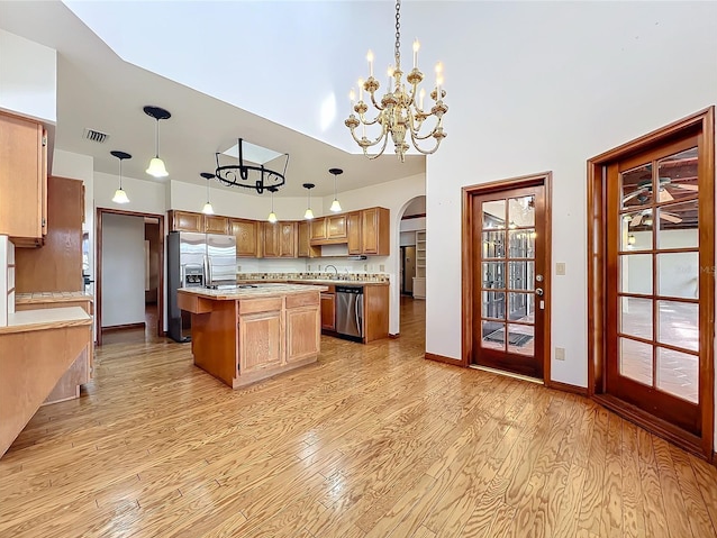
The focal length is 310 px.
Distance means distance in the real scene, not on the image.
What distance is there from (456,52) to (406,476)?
4.07 meters

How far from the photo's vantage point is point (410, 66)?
3.72 meters

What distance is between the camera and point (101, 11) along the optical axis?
2.01m

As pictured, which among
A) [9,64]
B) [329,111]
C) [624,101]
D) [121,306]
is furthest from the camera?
[121,306]

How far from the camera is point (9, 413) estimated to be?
1867 mm

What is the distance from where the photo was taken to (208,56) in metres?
2.59

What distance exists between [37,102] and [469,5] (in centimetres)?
380

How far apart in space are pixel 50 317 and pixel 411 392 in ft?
9.34

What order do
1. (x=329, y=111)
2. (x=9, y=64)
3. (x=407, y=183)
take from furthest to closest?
(x=407, y=183)
(x=329, y=111)
(x=9, y=64)

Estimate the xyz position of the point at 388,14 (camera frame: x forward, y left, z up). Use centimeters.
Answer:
(336, -32, 276)

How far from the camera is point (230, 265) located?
5388 millimetres

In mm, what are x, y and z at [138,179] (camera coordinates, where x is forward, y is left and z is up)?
(5130, 3626, 1484)

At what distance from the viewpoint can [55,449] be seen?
1965mm

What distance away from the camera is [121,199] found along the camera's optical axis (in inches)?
146

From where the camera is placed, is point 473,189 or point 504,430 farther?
point 473,189

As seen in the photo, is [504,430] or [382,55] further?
[382,55]

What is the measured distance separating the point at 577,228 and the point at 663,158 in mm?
750

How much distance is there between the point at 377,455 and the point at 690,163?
2786 millimetres

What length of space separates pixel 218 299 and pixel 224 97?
1.81 metres

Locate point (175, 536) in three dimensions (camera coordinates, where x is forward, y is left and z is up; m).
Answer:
(1.33, 0.78, -1.15)

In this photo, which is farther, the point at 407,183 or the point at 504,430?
the point at 407,183

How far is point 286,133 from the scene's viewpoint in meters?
3.37

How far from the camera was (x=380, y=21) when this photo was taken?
11.3 ft
